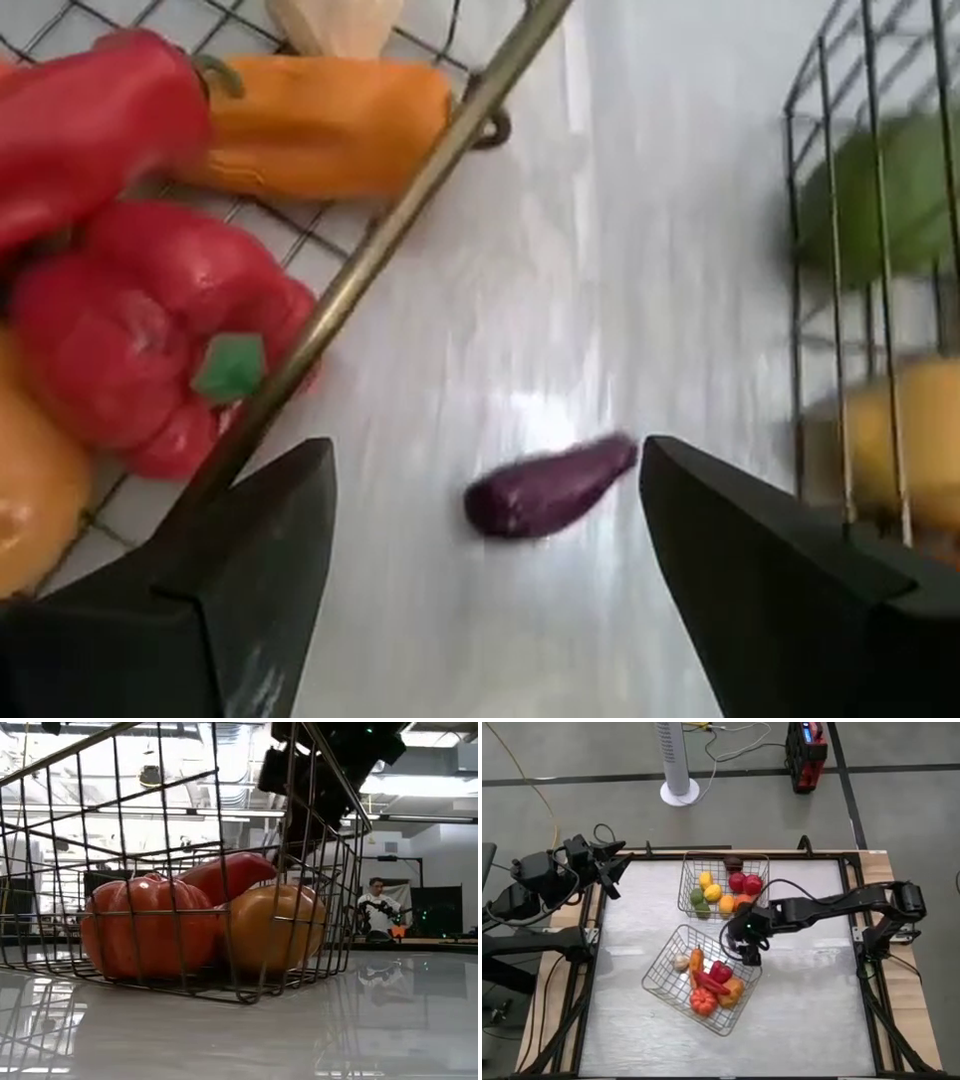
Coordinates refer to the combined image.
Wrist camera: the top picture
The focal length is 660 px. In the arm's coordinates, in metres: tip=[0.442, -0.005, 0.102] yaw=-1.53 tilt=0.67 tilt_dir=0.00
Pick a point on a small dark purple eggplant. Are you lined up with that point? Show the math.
Small dark purple eggplant: pixel (547, 491)
Spot straight below the gripper: (445, 515)
Gap right in the image ≈ 0.029 m
Gap up in the image ≈ 0.006 m
Image right, in the arm's axes = (cos(yaw), sin(yaw)) = (cos(-1.53), sin(-1.53)) = (0.041, -0.999)
Image up, in the arm's axes = (-sin(yaw), cos(yaw)) = (0.999, 0.041)
Move = gap right · image right + gap up · image up = 0.029 · (0.041, -0.999) + 0.006 · (0.999, 0.041) = (0.007, -0.029) m
Target = tip + move = (0.442, -0.005) + (0.007, -0.029) = (0.449, -0.034) m
Length of the move = √(0.007² + (-0.029)²) = 0.030 m
Lined up (within 0.02 m)? 0.030 ≥ 0.02, so no
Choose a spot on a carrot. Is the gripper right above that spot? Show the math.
Carrot: pixel (318, 126)
Spot straight below the gripper: (445, 515)
Gap right in the image ≈ -0.040 m
Gap up in the image ≈ 0.115 m
Image right, in the arm's axes = (cos(yaw), sin(yaw)) = (cos(-1.53), sin(-1.53)) = (0.041, -0.999)
Image up, in the arm's axes = (-sin(yaw), cos(yaw)) = (0.999, 0.041)
Move = gap right · image right + gap up · image up = -0.040 · (0.041, -0.999) + 0.115 · (0.999, 0.041) = (0.113, 0.045) m
Target = tip + move = (0.442, -0.005) + (0.113, 0.045) = (0.555, 0.040) m
Length of the move = √(0.113² + 0.045²) = 0.122 m
Lined up (within 0.02 m)? 0.122 ≥ 0.02, so no
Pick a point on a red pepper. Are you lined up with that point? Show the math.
Red pepper: pixel (155, 335)
Spot straight below the gripper: (445, 515)
Gap right in the image ≈ -0.075 m
Gap up in the image ≈ 0.039 m
Image right, in the arm's axes = (cos(yaw), sin(yaw)) = (cos(-1.53), sin(-1.53)) = (0.041, -0.999)
Image up, in the arm's axes = (-sin(yaw), cos(yaw)) = (0.999, 0.041)
Move = gap right · image right + gap up · image up = -0.075 · (0.041, -0.999) + 0.039 · (0.999, 0.041) = (0.036, 0.077) m
Target = tip + move = (0.442, -0.005) + (0.036, 0.077) = (0.478, 0.072) m
Length of the move = √(0.036² + 0.077²) = 0.085 m
Lined up (within 0.02 m)? 0.085 ≥ 0.02, so no
